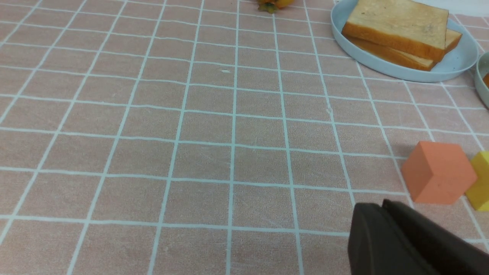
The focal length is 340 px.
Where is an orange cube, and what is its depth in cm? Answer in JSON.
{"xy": [435, 174], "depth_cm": 26.6}
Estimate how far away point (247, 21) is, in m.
0.485
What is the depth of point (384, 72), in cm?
41.8
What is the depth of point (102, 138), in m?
0.302
